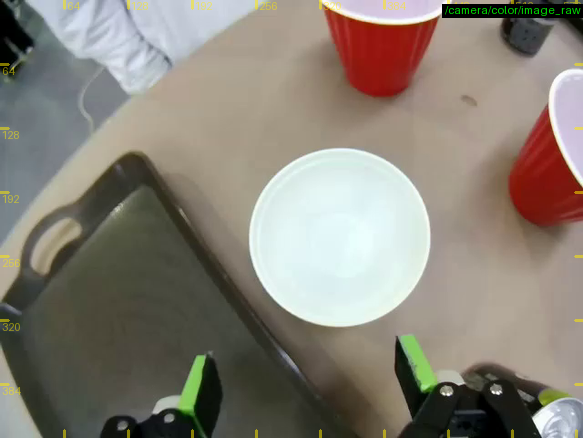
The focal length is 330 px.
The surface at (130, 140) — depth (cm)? Close to 30.0 cm.
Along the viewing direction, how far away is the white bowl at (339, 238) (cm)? The depth is 20.6 cm.
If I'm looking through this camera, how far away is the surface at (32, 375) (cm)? Close to 25.7 cm.
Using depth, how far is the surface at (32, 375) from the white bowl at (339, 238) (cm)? ~36.0 cm
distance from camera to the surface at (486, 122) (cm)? Estimated at 24.4 cm.
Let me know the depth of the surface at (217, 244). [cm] About 26.0 cm from the camera.
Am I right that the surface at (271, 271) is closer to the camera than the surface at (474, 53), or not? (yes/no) yes
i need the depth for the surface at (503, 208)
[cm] Depth: 22.8 cm.
